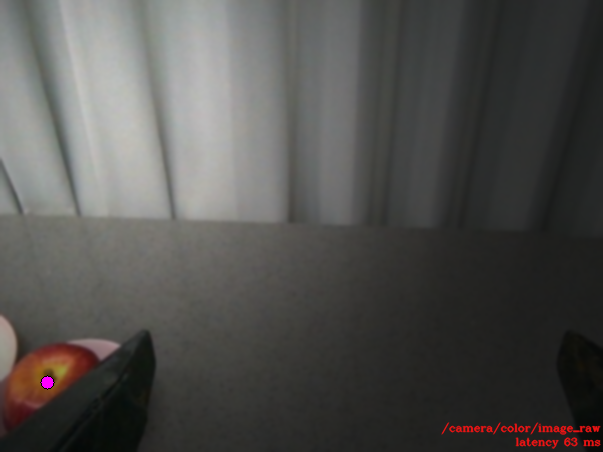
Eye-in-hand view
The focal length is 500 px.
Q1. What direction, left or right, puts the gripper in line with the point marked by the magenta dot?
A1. Left

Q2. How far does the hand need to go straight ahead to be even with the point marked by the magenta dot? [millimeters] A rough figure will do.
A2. Approx. 179 mm

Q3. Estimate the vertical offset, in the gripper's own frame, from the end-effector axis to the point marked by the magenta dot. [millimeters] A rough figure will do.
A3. 204 mm down

